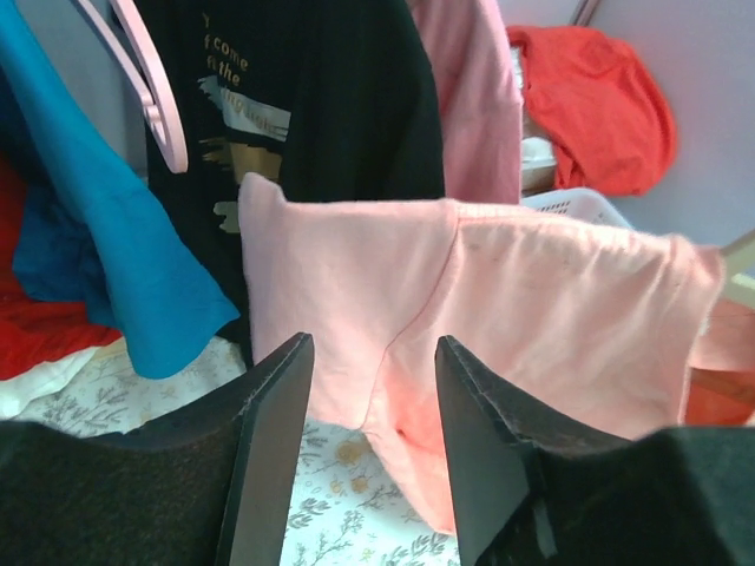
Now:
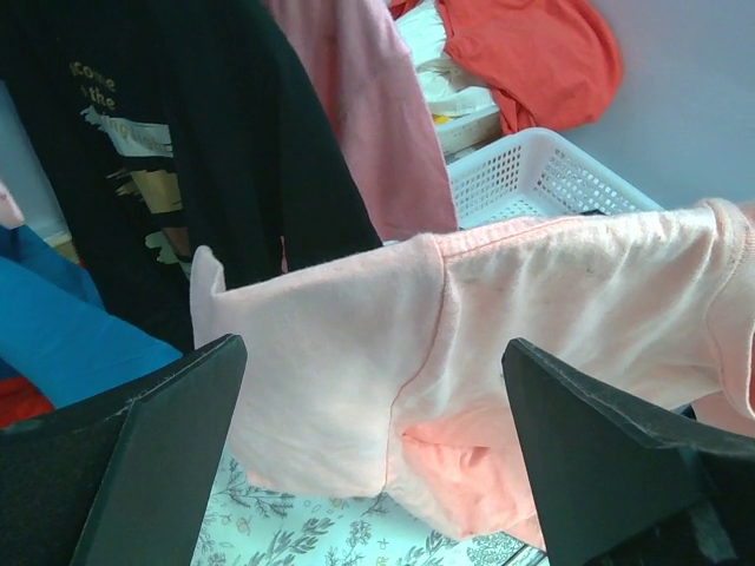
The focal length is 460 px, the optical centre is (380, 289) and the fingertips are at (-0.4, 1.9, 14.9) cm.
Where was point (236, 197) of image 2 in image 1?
[335, 189]
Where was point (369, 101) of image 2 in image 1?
[471, 134]
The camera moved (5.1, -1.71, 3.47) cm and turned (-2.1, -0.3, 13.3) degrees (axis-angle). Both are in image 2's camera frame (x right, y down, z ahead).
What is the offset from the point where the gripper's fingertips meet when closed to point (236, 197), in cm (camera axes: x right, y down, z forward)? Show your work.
Match in image 1: (335, 189)
Lens distortion: small
Without the rotation = (335, 189) rotated by (2.1, 0.3, -13.3) degrees = (313, 184)
Disparity in x = 313 - 236 = 77 px
Pixels from centre = 313 - 380 = -67 px
Depth = (focal length * move right - pixels from centre * move ahead) / disparity = (460 * 5.1 - (-67) * 3.47) / 77 = (2346 - (-232.49)) / 77 = 2578.49 / 77 = 33.5 cm
Right of the camera = (x - centre x) * depth / focal length = (236 - 380) * 33.5 / 460 = -10.5 cm
Down from the camera = (y - centre y) * depth / focal length = (197 - 289) * 33.5 / 460 = -6.7 cm
From the fingertips = (right, down, depth) - fingertips = (-10.5, -6.7, 33.5) - (-0.4, 1.9, 14.9) = (-10.1, -8.6, 18.6) cm
Is that point where the fingertips would close? no
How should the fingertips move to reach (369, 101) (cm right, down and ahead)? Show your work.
Match in image 1: (471, 134)
Lens distortion: small
Without the rotation = (471, 134) rotated by (2.1, 0.3, -13.3) degrees = (434, 98)
Disparity in x = 434 - 369 = 65 px
Pixels from centre = 434 - 380 = 54 px
Depth = (focal length * move right - pixels from centre * move ahead) / disparity = (460 * 5.1 - 54 * 3.47) / 65 = (2346 - 187.38) / 65 = 2158.62 / 65 = 33.2 cm
Right of the camera = (x - centre x) * depth / focal length = (369 - 380) * 33.2 / 460 = -0.8 cm
Down from the camera = (y - centre y) * depth / focal length = (101 - 289) * 33.2 / 460 = -13.6 cm
From the fingertips = (right, down, depth) - fingertips = (-0.8, -13.6, 33.2) - (-0.4, 1.9, 14.9) = (-0.4, -15.5, 18.3) cm
Is that point where the fingertips would close? no
